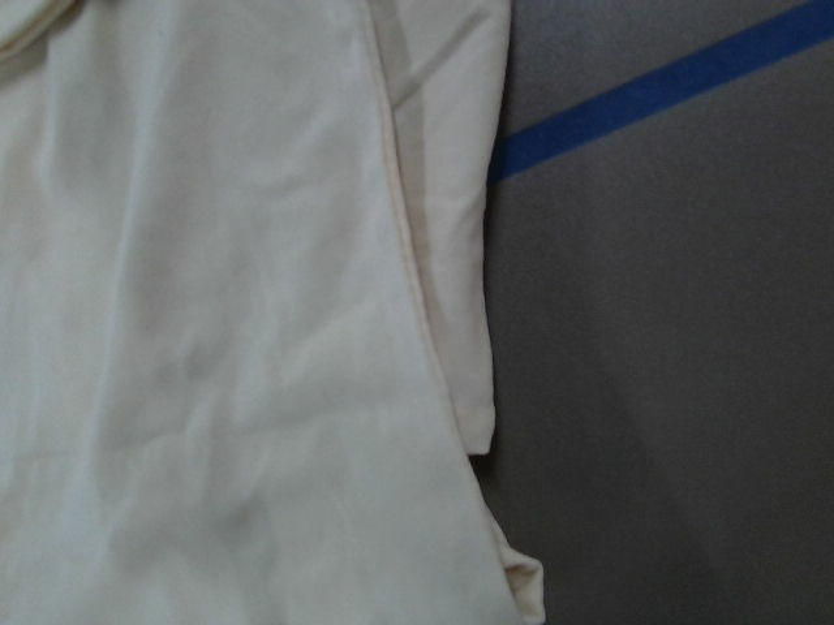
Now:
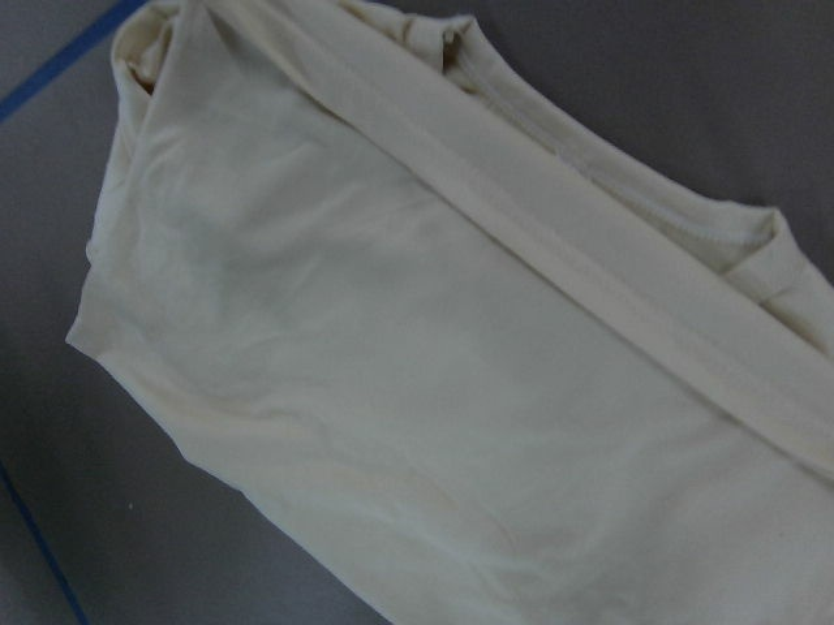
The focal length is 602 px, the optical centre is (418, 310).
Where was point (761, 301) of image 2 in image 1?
out of view
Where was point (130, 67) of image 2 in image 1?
out of view
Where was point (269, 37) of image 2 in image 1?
out of view
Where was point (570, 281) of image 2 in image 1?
out of view
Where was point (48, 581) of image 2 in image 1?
out of view
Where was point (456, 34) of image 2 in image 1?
out of view
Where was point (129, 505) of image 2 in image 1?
out of view
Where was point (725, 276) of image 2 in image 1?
out of view
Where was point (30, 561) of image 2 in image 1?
out of view
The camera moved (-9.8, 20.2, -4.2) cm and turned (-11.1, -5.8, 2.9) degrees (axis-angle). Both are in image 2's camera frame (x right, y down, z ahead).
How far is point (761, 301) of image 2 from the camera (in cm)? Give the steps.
Match in image 1: out of view, so can't triangulate
Estimated depth ≈ 25.6 cm
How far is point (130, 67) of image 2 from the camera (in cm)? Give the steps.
Match in image 1: out of view, so can't triangulate
Estimated depth ≈ 32.1 cm
